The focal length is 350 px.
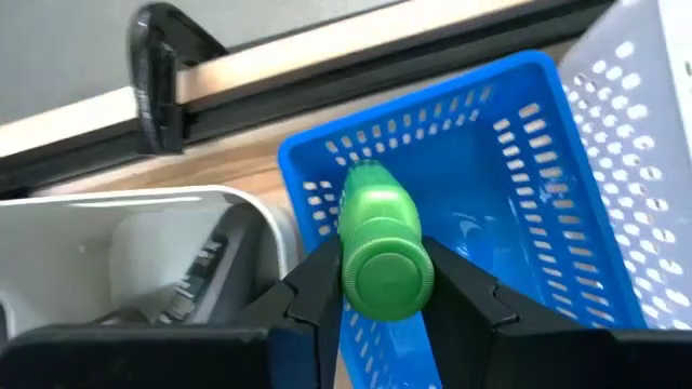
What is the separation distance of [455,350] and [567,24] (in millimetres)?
179

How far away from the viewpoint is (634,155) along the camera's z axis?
12.8 cm

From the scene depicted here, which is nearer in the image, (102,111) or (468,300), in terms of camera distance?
(468,300)

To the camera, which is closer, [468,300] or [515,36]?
[468,300]

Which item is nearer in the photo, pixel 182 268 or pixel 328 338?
pixel 328 338

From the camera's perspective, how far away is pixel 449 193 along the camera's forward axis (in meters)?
0.19

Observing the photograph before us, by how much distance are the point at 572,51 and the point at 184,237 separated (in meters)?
0.23

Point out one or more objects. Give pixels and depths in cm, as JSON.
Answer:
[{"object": "green bottle", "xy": [380, 249], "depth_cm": 7.9}]

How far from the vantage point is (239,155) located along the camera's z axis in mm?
205

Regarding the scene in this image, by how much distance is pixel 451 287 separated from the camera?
0.248 feet

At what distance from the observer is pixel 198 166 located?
0.21 m

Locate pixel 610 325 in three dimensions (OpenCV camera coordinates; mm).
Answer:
(108, 53, 143)

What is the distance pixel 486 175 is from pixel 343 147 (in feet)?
0.27

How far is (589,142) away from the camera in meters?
0.16

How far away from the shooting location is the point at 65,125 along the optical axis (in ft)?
0.65

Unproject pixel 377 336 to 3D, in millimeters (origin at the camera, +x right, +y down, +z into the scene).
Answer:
(15, 71, 178)

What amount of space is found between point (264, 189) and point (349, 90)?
7.4cm

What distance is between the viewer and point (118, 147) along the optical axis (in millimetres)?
196
